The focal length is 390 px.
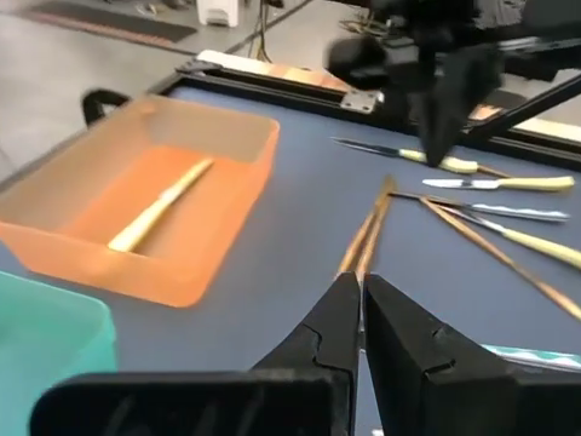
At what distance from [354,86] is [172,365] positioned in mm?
273

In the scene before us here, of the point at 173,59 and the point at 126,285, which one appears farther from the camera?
the point at 173,59

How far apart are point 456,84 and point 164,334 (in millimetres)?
292

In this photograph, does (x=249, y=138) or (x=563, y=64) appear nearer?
(x=563, y=64)

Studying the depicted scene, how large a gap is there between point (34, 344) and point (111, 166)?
0.733 ft

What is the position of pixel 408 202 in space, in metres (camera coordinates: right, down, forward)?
(0.148, -0.019, 0.479)

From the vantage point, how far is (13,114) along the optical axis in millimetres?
2270

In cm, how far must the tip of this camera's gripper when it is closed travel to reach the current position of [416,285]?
29.4

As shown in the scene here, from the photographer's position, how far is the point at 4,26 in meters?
3.209

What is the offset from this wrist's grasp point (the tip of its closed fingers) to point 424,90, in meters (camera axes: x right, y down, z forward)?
(0.075, -0.111, 0.163)

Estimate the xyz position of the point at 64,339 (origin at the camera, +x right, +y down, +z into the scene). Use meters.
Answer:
(-0.174, 0.095, 0.318)

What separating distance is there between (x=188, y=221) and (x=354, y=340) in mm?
384

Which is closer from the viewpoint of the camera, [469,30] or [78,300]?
[469,30]

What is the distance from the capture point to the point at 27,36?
308.6cm

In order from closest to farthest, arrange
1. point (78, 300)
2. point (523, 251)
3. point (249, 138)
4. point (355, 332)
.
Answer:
point (355, 332) → point (78, 300) → point (523, 251) → point (249, 138)

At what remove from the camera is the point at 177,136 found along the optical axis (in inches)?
20.43

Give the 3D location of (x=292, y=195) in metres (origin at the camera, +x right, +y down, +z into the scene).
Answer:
(0.003, -0.027, 0.478)

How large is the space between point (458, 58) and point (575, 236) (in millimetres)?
336

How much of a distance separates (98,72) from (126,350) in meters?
2.915

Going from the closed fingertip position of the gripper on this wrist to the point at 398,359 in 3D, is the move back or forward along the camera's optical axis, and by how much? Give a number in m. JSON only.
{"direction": "back", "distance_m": 0.039}

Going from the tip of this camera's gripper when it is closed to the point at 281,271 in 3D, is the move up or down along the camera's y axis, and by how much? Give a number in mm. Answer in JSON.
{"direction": "down", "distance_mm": 33}

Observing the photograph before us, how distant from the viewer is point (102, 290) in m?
0.357

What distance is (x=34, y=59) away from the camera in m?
2.812

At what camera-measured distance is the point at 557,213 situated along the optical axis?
47.1cm

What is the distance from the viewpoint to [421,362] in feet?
0.194

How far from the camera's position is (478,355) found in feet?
0.196

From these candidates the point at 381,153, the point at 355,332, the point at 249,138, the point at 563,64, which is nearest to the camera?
the point at 355,332
